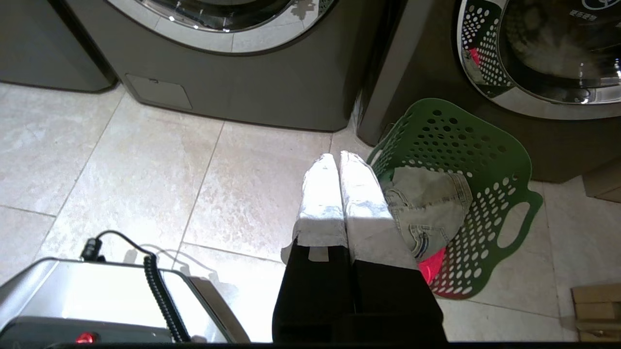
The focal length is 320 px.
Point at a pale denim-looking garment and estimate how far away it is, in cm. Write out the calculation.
Position in the image: (428, 195)
Opposite edges: (414, 168), (450, 240)
Apparent size = sqrt((450 - 414)^2 + (240 - 168)^2) = 80 px
Actual size ≈ 21.0 cm
Distance from the camera = focal length * actual size / apparent size = 320 * 21.0 / 80 = 84.0 cm
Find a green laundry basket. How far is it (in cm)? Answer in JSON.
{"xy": [440, 139], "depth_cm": 76.2}
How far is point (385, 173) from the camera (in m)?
0.883
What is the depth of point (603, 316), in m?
0.742
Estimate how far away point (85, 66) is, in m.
0.892
